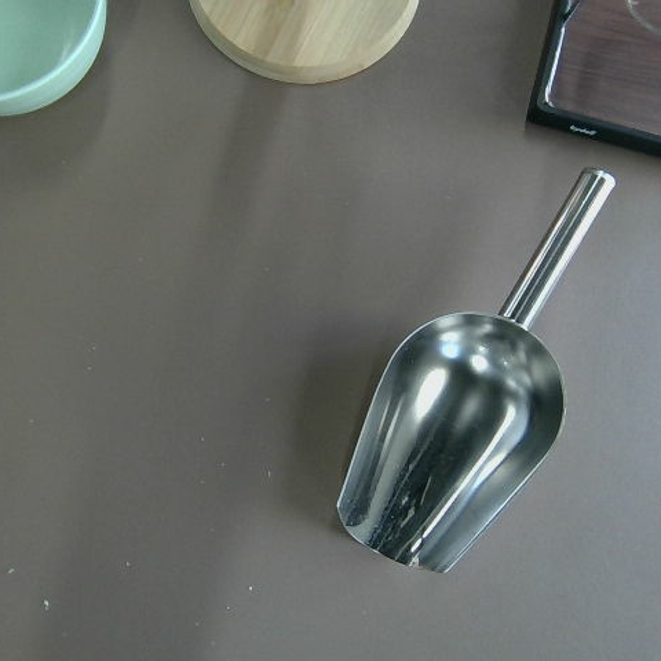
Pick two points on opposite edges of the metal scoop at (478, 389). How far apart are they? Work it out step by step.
Actual span ≈ 23.5 cm
Endpoints: (377, 551), (612, 176)
Apparent span = √((612 − 377)² + (551 − 176)²) = 443 px
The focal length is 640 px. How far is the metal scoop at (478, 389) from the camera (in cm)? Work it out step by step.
Depth = focal length × actual span / apparent span = 640 × 23.5 / 443 = 34.0 cm
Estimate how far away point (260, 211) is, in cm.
38.4
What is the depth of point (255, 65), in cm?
39.1
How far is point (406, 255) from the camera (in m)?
0.383
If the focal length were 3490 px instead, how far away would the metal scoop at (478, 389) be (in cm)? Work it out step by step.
Depth = focal length × actual span / apparent span = 3490 × 23.5 / 443 = 185.1 cm
